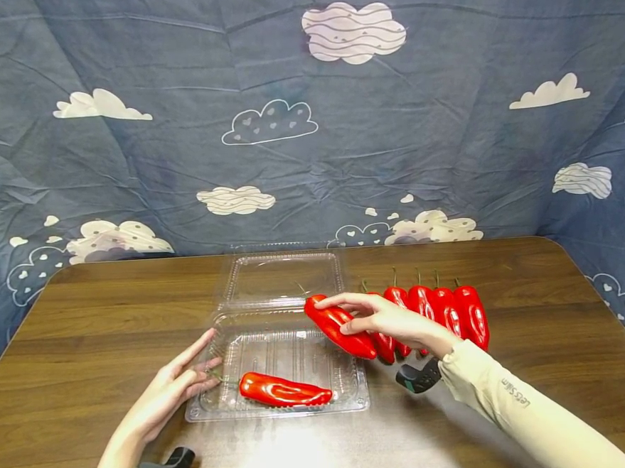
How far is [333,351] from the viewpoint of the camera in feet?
1.737

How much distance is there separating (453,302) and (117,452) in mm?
485

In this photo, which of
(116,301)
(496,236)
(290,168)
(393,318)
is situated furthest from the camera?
(496,236)

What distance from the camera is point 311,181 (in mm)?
577

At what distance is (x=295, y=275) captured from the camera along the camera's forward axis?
64.0 centimetres

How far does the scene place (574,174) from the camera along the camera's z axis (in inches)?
23.47

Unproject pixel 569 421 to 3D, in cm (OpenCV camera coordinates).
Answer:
(24.0, 19.5, 30.6)

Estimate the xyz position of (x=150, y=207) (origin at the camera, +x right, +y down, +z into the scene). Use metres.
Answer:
(-0.279, -0.050, 0.608)

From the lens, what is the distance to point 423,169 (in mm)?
557

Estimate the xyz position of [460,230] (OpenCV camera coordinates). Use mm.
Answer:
(285, -8, 650)

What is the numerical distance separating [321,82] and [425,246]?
1.312 ft

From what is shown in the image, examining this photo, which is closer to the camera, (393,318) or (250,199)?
(393,318)

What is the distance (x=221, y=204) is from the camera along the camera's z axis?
0.592 metres

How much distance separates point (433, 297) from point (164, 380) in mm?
411

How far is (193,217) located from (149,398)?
1.060 feet

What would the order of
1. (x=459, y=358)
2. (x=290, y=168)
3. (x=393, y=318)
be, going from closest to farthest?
(x=459, y=358) < (x=393, y=318) < (x=290, y=168)

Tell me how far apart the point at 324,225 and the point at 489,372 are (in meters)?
0.394

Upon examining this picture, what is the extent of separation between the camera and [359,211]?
624 mm

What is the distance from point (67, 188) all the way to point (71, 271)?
7.65 inches

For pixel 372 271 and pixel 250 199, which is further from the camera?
pixel 372 271

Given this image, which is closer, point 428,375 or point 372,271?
point 428,375

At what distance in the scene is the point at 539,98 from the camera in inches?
17.90

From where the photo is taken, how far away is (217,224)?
0.629m
